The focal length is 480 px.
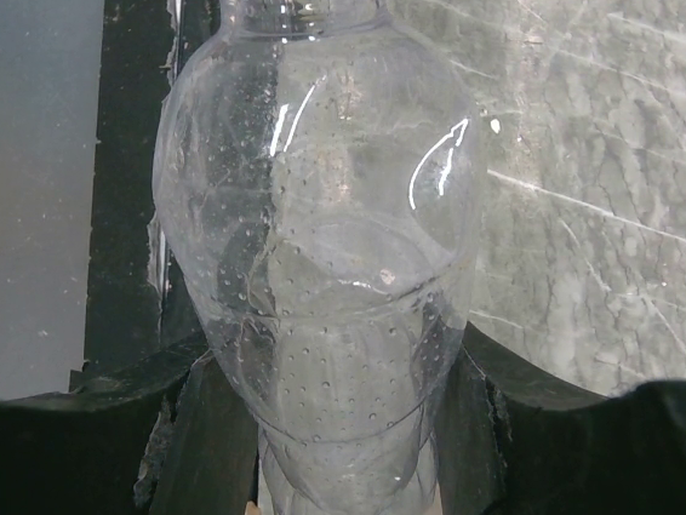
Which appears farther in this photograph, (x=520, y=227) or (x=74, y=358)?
(x=74, y=358)

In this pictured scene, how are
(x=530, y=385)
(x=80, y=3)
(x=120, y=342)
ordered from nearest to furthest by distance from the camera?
(x=530, y=385), (x=120, y=342), (x=80, y=3)

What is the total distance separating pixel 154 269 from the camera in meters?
0.299

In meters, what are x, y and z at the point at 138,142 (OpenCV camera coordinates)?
(-0.130, -0.074, 0.306)

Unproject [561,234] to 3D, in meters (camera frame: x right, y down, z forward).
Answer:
(0.120, -0.013, 0.255)

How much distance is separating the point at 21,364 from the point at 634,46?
41.8cm

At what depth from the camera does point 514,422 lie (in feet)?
0.161

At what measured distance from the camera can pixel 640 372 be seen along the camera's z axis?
0.801 ft

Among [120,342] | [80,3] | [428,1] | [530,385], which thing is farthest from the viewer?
[80,3]

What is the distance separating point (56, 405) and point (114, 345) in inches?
10.10

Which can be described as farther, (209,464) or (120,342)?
(120,342)

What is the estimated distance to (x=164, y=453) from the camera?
7.0 centimetres

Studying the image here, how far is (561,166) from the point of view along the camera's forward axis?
0.257m

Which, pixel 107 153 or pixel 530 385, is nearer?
pixel 530 385

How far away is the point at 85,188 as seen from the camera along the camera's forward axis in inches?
12.31

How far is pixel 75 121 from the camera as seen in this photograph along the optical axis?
0.317 m

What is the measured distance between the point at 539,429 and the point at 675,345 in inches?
9.98

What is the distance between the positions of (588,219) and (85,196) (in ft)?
1.006

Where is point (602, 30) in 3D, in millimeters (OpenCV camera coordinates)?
(146, -127, 255)

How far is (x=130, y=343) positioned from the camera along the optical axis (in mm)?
300

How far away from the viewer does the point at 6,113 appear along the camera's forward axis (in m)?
0.330

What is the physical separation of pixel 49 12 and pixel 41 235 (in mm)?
153

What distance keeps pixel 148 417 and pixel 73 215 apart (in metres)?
0.294
